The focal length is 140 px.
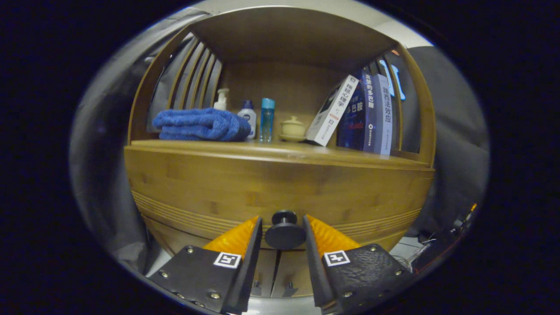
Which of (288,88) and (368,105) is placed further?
(288,88)

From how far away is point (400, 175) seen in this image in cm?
14.1

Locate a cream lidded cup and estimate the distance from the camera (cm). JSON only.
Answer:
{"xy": [292, 128], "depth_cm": 38.9}

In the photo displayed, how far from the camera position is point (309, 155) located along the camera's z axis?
0.14 meters

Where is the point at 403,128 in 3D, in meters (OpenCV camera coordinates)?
(0.292, -0.086, 0.241)

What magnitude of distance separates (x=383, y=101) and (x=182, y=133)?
1.447 ft

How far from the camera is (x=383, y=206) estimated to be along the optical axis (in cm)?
14.7

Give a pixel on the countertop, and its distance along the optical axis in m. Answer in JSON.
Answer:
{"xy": [350, 157], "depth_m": 0.146}

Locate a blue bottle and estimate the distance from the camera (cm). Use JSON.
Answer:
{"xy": [267, 118], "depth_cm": 41.0}

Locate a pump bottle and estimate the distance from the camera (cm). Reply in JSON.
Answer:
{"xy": [221, 101], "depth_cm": 40.4}

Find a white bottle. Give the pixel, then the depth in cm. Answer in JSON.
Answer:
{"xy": [248, 116], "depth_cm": 41.5}

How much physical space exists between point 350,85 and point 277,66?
312mm

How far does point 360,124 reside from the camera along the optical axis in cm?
33.2

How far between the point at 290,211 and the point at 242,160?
0.251 ft

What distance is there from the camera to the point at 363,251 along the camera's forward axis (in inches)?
2.24

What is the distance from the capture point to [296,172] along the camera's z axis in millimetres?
138

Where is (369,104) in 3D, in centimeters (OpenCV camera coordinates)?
(22.8, -16.1, 29.7)

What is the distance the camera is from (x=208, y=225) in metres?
0.15

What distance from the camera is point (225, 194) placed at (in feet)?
0.46

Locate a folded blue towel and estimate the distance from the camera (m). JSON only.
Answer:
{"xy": [198, 124], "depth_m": 0.194}

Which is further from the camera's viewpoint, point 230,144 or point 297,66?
point 297,66

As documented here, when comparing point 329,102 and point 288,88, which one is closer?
point 329,102

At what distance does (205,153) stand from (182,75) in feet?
0.98
